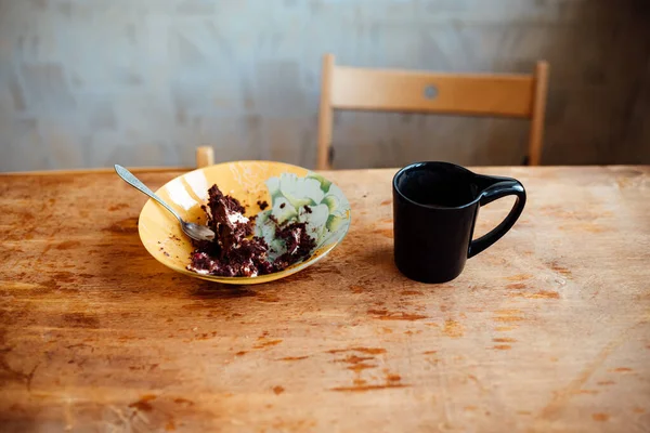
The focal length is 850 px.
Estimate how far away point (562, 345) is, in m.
0.796
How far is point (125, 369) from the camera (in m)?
0.778
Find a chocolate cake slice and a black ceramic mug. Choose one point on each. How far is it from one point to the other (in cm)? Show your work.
Chocolate cake slice: at (243, 243), depth ≈ 89.4 cm
Black ceramic mug: at (444, 218), depth ≈ 81.6 cm
Offset in the image plane ≈ 20.2 cm
Depth offset = 89.4 - 81.6 = 7.8 cm
Distance = √(offset in the image plane² + depth offset²) = √(20.2² + 7.8²) = 21.7 cm
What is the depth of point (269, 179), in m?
1.006
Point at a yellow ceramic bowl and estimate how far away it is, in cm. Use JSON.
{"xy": [248, 192], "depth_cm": 100.1}
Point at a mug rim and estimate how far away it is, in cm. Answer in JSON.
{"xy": [432, 163], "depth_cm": 88.0}
